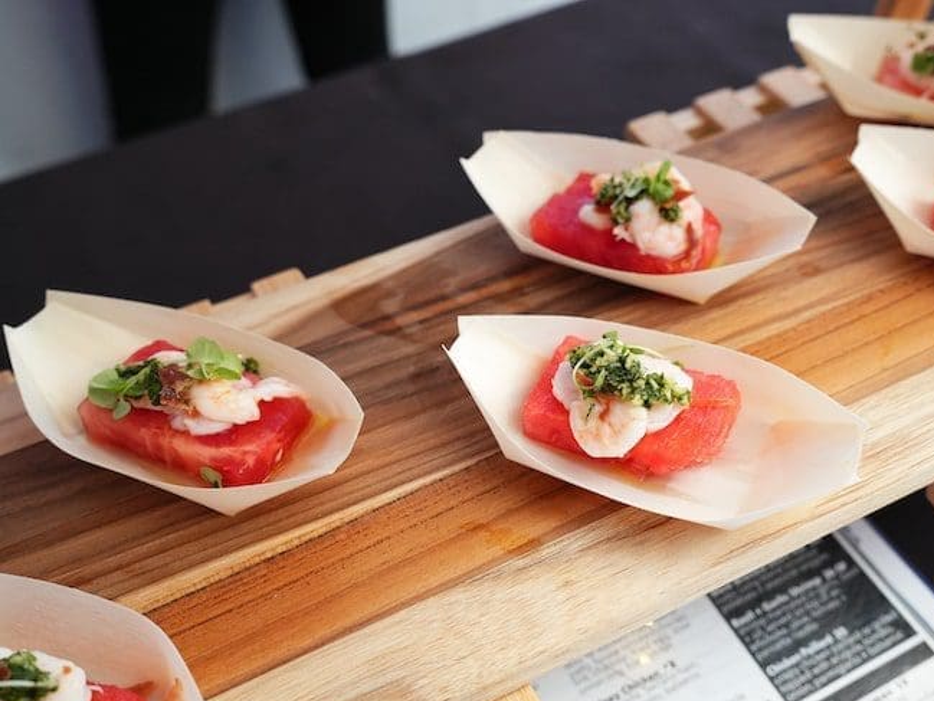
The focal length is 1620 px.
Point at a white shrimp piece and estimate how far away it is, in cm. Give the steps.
Position in the image: (608, 426)
Edge pixels: (569, 422), (646, 429)
Size in pixels = √((646 − 569)² + (429 − 422)²) = 77 px
Real size ≈ 2.2 cm
Distance from the camera = focal length × real size / size in pixels = 1620 × 2.2 / 77 = 46.3 cm
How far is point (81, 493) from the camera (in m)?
0.466
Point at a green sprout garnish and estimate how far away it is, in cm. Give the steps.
Position in the image: (154, 383)
Edge pixels: (88, 396), (251, 357)
Size in pixels = √((251 − 88)² + (396 − 357)²) = 168 px
Real size ≈ 4.7 cm
Distance from the camera = focal length × real size / size in pixels = 1620 × 4.7 / 168 = 45.3 cm
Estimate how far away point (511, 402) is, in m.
0.476
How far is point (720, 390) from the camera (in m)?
0.465
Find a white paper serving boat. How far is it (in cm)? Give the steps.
Position in the image: (710, 494)
Edge pixels: (448, 353), (854, 474)
Size in pixels = √((854 − 448)² + (474 − 353)²) = 424 px
Real size ≈ 12.2 cm
Distance from the camera = focal length × real size / size in pixels = 1620 × 12.2 / 424 = 46.6 cm
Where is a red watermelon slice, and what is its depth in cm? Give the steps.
Position in the image: (656, 445)
Edge pixels: (521, 413), (728, 431)
Size in pixels = √((728 − 521)² + (431 − 413)²) = 208 px
Real size ≈ 5.9 cm
Distance from the camera = focal length × real size / size in pixels = 1620 × 5.9 / 208 = 46.0 cm
